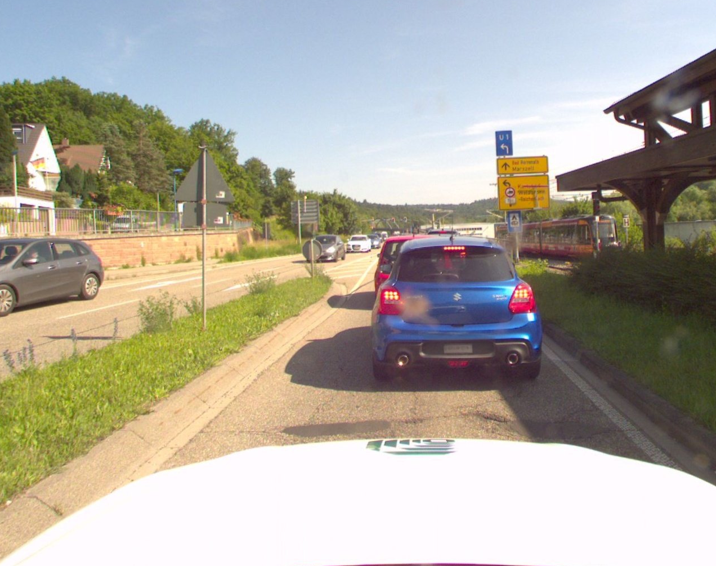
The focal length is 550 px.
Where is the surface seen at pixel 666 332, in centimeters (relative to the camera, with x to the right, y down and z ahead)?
(397, 62, 675)

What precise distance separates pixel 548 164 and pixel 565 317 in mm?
11889

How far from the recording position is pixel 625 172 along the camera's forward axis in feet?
33.4

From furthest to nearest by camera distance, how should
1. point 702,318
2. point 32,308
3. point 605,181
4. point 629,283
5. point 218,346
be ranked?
point 32,308 > point 605,181 > point 629,283 > point 702,318 > point 218,346

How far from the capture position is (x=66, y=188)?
6056 centimetres

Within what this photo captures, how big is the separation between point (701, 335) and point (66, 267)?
42.4 feet

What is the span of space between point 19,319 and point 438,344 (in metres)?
9.35

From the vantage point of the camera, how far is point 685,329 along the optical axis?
21.6ft

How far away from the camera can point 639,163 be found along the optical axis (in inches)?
381

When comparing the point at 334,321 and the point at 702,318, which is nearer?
the point at 702,318

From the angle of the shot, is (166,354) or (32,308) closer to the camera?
(166,354)

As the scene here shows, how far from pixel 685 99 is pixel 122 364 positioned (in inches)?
434

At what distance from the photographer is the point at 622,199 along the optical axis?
42.0 ft

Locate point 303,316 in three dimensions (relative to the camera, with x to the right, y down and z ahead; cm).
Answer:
(-88, 55, 964)

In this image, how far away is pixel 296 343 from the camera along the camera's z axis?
26.4ft

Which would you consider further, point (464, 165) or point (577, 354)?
point (464, 165)

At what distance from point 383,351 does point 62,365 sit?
11.0 ft

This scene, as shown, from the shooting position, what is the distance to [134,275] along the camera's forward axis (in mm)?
21163

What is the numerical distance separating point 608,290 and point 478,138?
9.75m

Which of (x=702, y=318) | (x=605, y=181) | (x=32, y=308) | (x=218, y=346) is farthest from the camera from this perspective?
(x=32, y=308)

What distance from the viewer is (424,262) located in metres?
6.64

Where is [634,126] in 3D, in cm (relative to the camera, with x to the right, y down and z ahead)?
(653, -360, 1201)

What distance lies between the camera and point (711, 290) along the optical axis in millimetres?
6940
